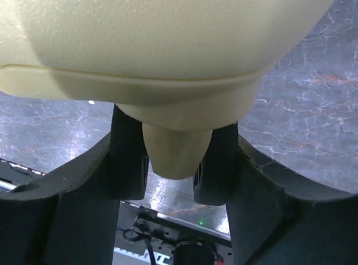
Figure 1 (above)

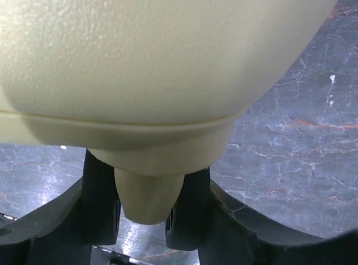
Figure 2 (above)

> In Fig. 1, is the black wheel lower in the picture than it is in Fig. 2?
no
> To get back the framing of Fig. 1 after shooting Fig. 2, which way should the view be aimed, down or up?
down
